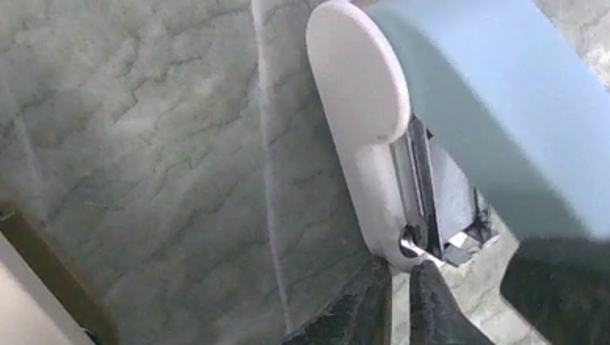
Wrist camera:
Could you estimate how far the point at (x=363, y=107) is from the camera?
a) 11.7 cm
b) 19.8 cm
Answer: a) 11.7 cm
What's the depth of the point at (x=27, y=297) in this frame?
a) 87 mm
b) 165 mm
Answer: a) 87 mm
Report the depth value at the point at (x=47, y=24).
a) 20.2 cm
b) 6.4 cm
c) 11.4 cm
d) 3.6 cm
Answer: c) 11.4 cm
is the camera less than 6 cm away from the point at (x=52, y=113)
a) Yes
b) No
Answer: b) No
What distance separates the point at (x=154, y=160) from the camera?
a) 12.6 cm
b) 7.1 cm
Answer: a) 12.6 cm
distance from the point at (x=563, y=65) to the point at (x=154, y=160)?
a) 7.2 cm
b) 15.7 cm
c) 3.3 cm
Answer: a) 7.2 cm
